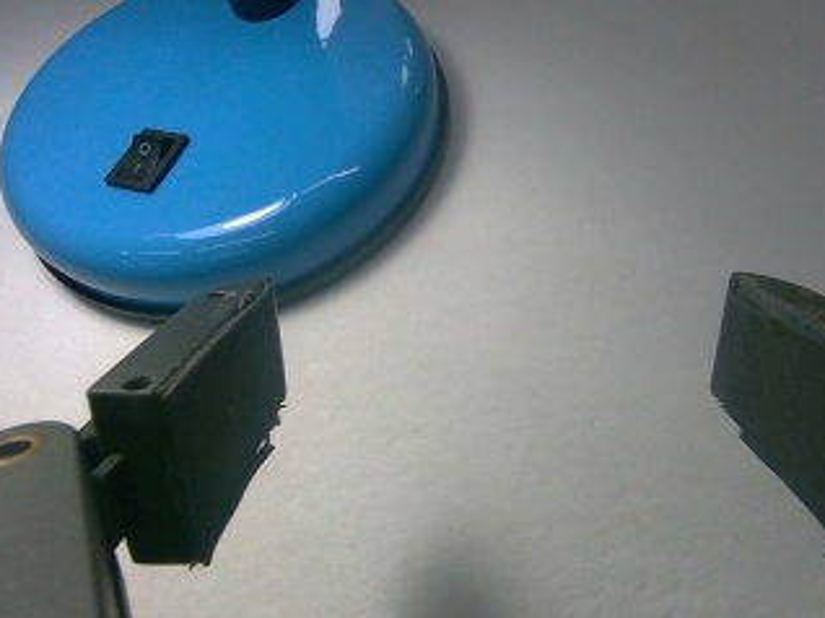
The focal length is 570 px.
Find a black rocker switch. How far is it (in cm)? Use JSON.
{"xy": [146, 159], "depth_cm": 15.6}
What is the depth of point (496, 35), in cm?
20.9
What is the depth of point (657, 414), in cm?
13.5
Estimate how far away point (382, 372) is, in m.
0.15
